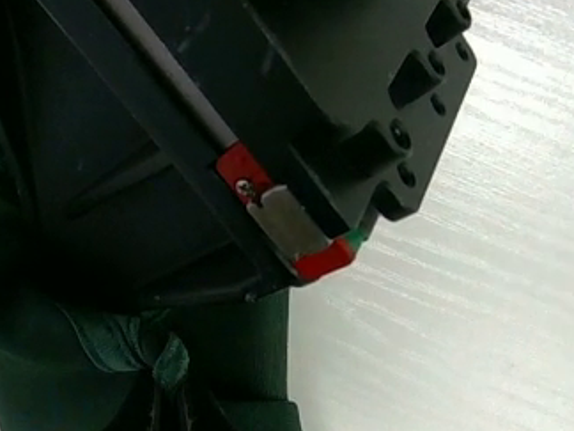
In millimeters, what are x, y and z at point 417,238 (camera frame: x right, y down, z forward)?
(29, 6, 162)

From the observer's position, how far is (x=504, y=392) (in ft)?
0.56

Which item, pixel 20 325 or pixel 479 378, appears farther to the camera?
pixel 479 378

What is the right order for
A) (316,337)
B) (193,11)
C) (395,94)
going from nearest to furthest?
(193,11)
(395,94)
(316,337)

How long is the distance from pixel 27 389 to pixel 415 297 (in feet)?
0.31

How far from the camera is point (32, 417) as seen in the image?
15.9 cm

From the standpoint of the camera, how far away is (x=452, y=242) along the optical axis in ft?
0.53

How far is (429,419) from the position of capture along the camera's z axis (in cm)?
17.3

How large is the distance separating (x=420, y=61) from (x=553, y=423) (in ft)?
0.38

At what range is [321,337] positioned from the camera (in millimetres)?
168

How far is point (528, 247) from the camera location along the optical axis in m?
0.16

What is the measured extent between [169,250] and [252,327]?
39 millimetres

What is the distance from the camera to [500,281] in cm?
16.4

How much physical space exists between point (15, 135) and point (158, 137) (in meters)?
0.04

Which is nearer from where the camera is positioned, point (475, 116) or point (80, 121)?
point (80, 121)

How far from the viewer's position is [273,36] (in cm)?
6.9

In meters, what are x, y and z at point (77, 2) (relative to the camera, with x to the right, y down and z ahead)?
(-0.024, -0.024, 0.080)

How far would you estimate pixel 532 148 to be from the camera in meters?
0.16

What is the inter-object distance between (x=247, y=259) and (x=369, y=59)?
0.106 feet

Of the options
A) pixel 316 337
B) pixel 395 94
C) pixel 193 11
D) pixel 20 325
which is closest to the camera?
pixel 193 11

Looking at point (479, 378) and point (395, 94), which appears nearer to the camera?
point (395, 94)

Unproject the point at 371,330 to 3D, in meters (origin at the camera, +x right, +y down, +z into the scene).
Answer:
(0.020, 0.027, 0.167)

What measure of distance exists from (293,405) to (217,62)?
11.5 cm
